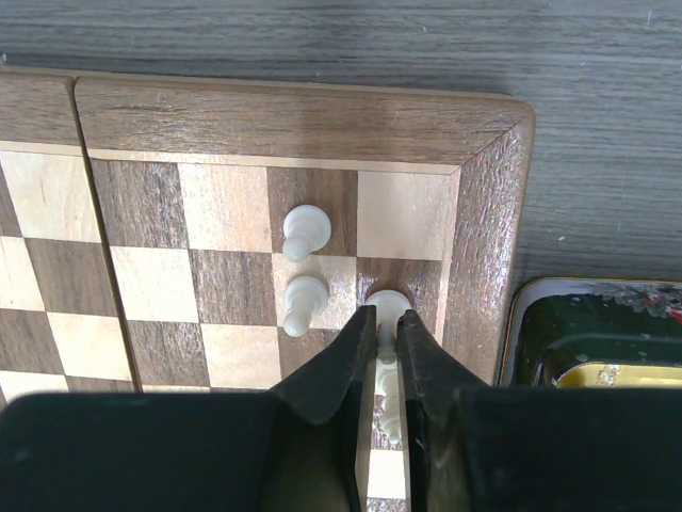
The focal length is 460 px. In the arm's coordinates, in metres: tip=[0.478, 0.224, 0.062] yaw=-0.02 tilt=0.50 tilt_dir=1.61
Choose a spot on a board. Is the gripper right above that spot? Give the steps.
Board: pixel (268, 117)
Spot straight below the gripper: (386, 295)
Error right in the picture ≈ -0.036 m
Error up in the picture ≈ 0.060 m
Picture right, in the arm's axes = (cos(yaw), sin(yaw)) = (cos(-0.02), sin(-0.02)) = (1.000, -0.020)
Picture up, in the arm's axes = (-sin(yaw), cos(yaw)) = (0.020, 1.000)
Move = error right × picture right + error up × picture up = -0.036 × (1.000, -0.020) + 0.060 × (0.020, 1.000) = (-0.035, 0.061) m
Goal = tip + move = (0.478, 0.224) + (-0.035, 0.061) = (0.443, 0.285) m
Length of the move = √((-0.035)² + 0.061²) = 0.070 m
Lined up (within 0.02 m)? 0.070 ≥ 0.02, so no
